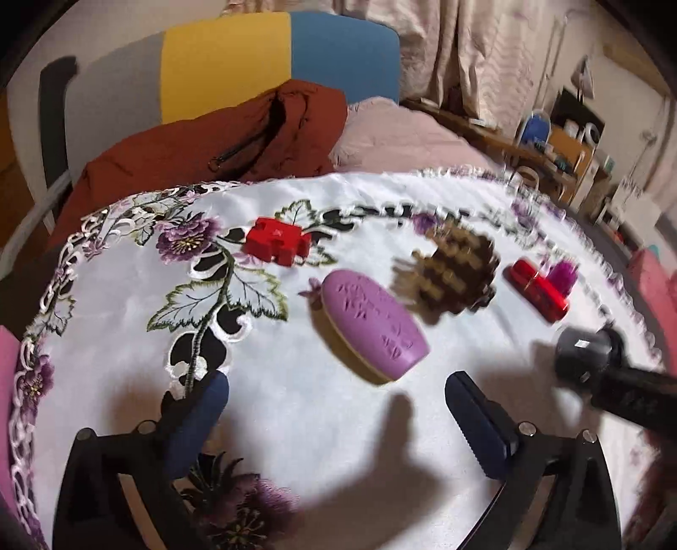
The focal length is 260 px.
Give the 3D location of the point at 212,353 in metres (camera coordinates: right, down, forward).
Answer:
(-0.069, 0.033, 0.131)

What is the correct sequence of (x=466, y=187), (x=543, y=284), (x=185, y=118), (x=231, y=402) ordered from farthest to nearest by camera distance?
(x=185, y=118) > (x=466, y=187) > (x=543, y=284) > (x=231, y=402)

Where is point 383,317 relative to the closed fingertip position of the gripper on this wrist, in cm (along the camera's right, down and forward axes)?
(2.5, -2.3, 0.4)

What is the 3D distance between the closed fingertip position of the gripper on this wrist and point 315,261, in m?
0.085

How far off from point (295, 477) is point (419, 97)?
50.88 inches

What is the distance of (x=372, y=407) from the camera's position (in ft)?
0.412

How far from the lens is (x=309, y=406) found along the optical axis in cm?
12.2

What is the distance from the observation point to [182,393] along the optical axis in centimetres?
11.4

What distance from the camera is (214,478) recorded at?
88 millimetres

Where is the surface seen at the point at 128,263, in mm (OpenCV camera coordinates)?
(-177, -28, 168)

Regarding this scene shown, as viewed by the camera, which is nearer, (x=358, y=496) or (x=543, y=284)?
(x=358, y=496)

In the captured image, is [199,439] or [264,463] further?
[264,463]

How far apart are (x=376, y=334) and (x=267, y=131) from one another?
527 mm

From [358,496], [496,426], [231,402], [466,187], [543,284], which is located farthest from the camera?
[466,187]

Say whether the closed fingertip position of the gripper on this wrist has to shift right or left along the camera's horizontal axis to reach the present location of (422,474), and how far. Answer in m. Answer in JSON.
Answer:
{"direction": "right", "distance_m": 0.044}

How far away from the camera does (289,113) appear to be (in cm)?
39.1

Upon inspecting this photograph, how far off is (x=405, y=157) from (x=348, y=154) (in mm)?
108

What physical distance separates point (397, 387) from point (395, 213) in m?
0.177

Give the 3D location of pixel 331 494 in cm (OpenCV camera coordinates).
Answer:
(-0.2, 9.1, 9.3)

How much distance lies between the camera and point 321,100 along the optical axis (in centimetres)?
43.2

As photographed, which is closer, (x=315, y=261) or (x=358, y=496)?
(x=358, y=496)

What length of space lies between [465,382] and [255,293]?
0.131 meters

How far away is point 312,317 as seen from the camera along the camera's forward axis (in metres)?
0.157

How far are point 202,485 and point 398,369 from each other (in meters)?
0.113

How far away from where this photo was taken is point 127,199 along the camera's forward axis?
0.216 metres

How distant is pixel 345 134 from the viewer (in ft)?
1.526

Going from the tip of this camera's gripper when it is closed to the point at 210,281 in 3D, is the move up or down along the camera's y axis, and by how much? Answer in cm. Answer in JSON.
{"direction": "up", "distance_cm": 4.5}
